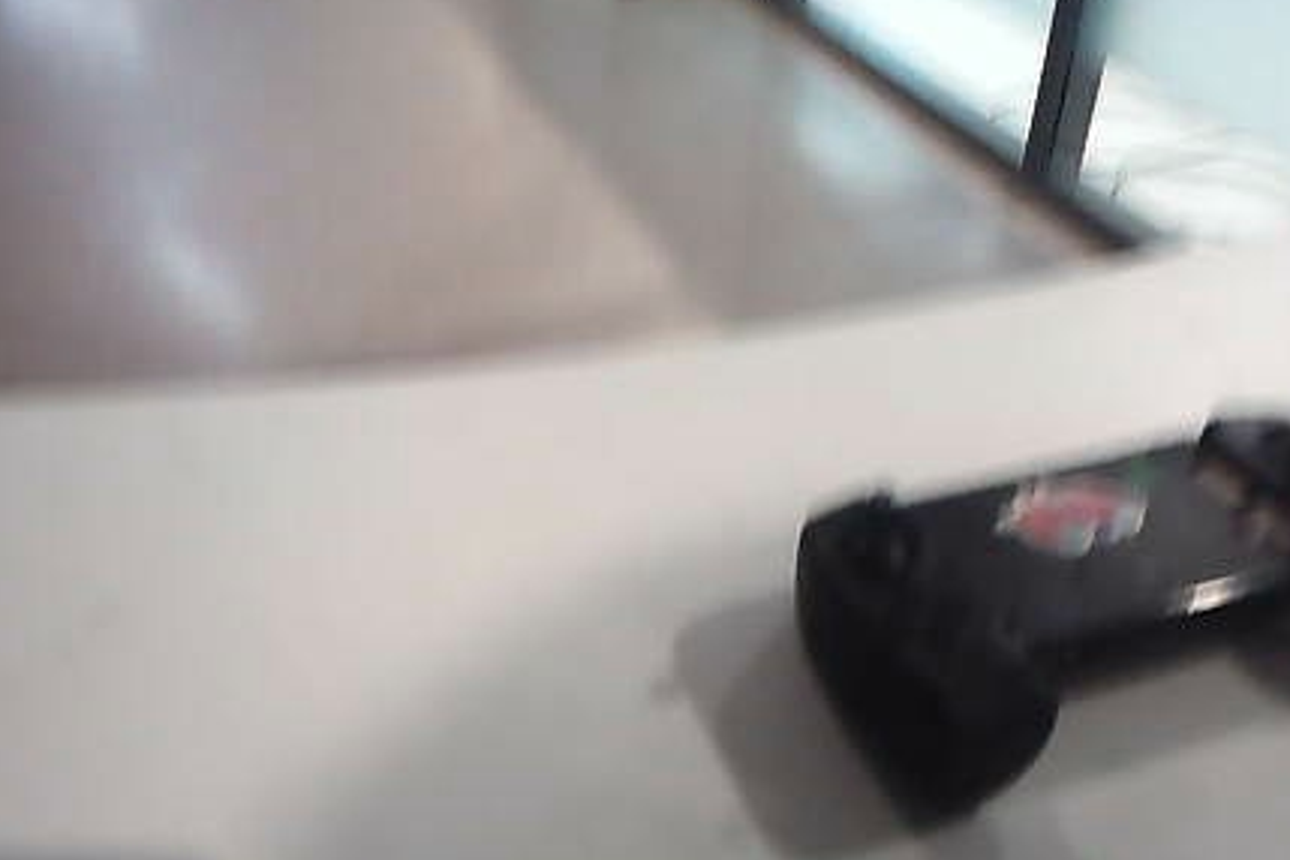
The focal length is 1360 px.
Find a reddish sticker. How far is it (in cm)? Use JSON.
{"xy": [1053, 515], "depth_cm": 46.6}
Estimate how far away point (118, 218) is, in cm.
232.2
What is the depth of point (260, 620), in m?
0.446
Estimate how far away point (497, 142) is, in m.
2.648
